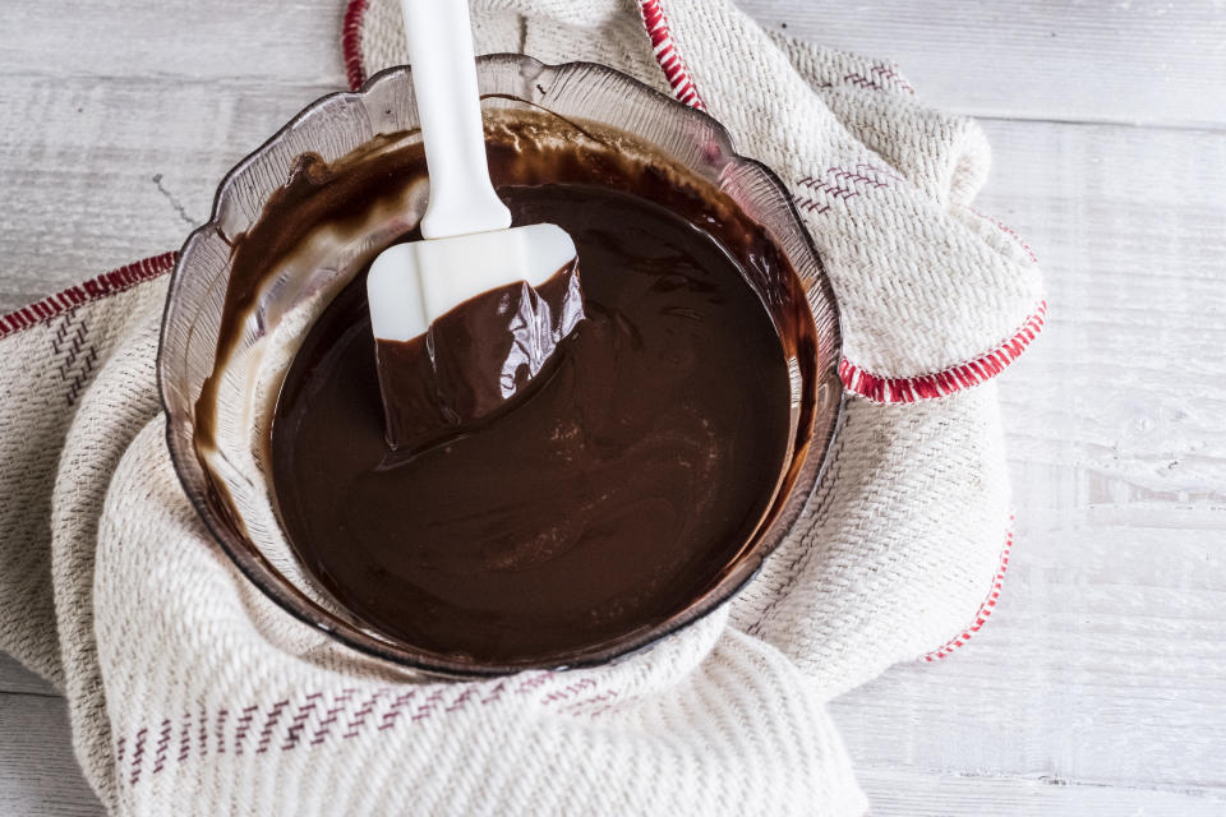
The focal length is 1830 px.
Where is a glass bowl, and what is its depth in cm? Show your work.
Pixel: (310, 290)
Endpoints: (162, 387), (816, 254)
Span in the image = sqrt((816 - 162)**2 + (387 - 254)**2) = 667 px
Real span ~ 22.6 cm
Depth = focal length * real span / span in the image = 1830 * 22.6 / 667 = 62.0 cm
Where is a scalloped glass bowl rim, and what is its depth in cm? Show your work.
Pixel: (386, 646)
Endpoints: (176, 472), (840, 340)
Span in the image = sqrt((840 - 176)**2 + (472 - 340)**2) = 677 px
Real span ~ 20.8 cm
Depth = focal length * real span / span in the image = 1830 * 20.8 / 677 = 56.2 cm
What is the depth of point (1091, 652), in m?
0.672
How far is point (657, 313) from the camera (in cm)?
62.2
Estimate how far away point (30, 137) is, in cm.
72.0
